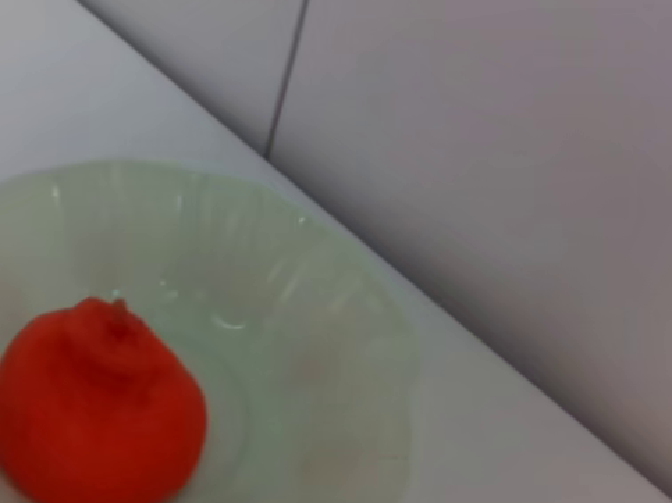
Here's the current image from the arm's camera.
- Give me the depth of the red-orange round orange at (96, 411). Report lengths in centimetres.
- Approx. 30.6 centimetres
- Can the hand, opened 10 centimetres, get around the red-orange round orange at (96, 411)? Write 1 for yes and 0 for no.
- 1
